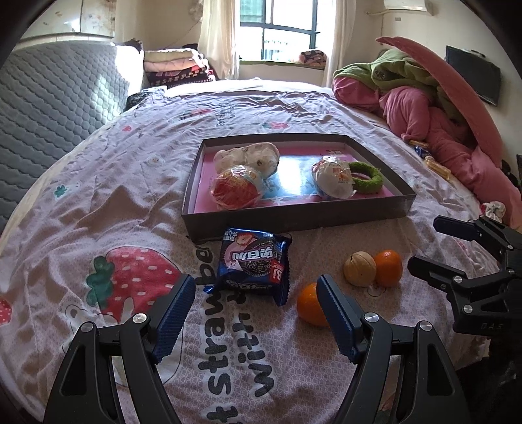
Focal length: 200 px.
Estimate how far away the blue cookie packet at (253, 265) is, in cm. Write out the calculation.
True size ~ 5.9 cm
Endpoints: (219, 259), (289, 272)
Size in the image = sqrt((289 - 219)**2 + (272 - 259)**2) = 71 px
Distance = focal length * true size / size in the image = 200 * 5.9 / 71 = 16.6 cm
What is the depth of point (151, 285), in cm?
15.5
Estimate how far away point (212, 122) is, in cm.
49.3
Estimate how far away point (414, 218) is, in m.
0.228
